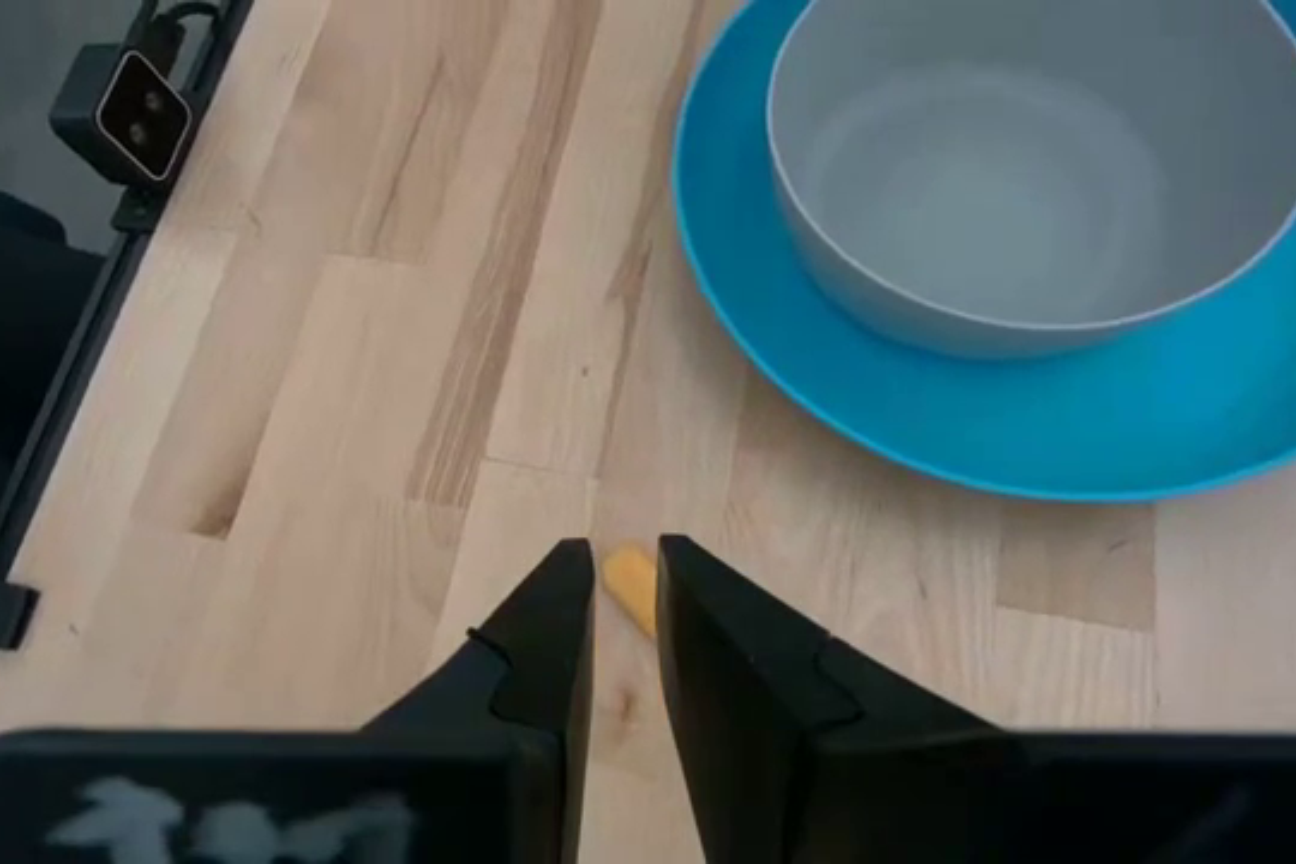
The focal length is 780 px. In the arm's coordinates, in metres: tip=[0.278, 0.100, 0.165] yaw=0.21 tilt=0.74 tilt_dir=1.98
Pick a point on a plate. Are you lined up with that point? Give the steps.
Plate: pixel (1158, 416)
Spot straight below the gripper: (666, 661)
Error right in the picture ≈ 0.167 m
Error up in the picture ≈ 0.076 m
Picture right, in the arm's axes = (cos(yaw), sin(yaw)) = (cos(0.21), sin(0.21)) = (0.978, 0.208)
Picture up, in the arm's axes = (-sin(yaw), cos(yaw)) = (-0.208, 0.978)
Move = error right * picture right + error up * picture up = 0.167 * (0.978, 0.208) + 0.076 * (-0.208, 0.978) = (0.148, 0.109) m
Target = tip + move = (0.278, 0.100) + (0.148, 0.109) = (0.426, 0.209) m
Distance to move = sqrt(0.148^2 + 0.109^2) = 0.184 m
Lined up (within 0.02 m)? 0.184 >= 0.02, so no
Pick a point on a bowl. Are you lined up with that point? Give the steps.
Bowl: pixel (1040, 154)
Spot straight below the gripper: (666, 661)
Error right in the picture ≈ 0.153 m
Error up in the picture ≈ 0.185 m
Picture right, in the arm's axes = (cos(yaw), sin(yaw)) = (cos(0.21), sin(0.21)) = (0.978, 0.208)
Picture up, in the arm's axes = (-sin(yaw), cos(yaw)) = (-0.208, 0.978)
Move = error right * picture right + error up * picture up = 0.153 * (0.978, 0.208) + 0.185 * (-0.208, 0.978) = (0.111, 0.213) m
Target = tip + move = (0.278, 0.100) + (0.111, 0.213) = (0.389, 0.313) m
Distance to move = sqrt(0.111^2 + 0.213^2) = 0.240 m
Lined up (within 0.02 m)? 0.240 >= 0.02, so no
